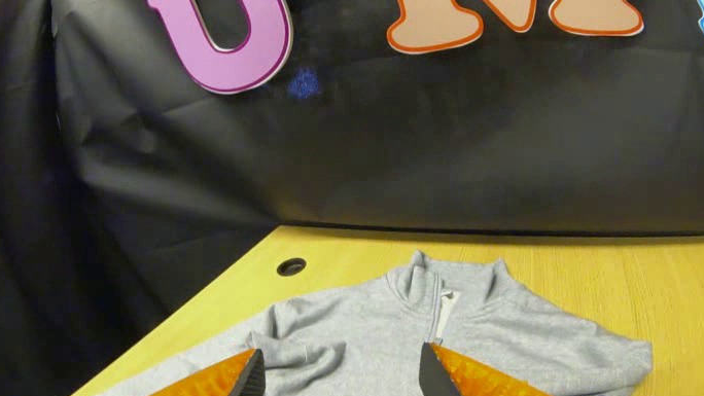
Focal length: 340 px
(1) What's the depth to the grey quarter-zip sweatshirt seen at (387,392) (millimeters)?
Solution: 261 mm
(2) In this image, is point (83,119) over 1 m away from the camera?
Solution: no
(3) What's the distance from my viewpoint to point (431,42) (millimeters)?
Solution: 359 mm
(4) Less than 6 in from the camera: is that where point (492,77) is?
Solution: no
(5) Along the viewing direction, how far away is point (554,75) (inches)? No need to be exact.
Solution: 13 in
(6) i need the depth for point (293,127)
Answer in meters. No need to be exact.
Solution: 0.50 m
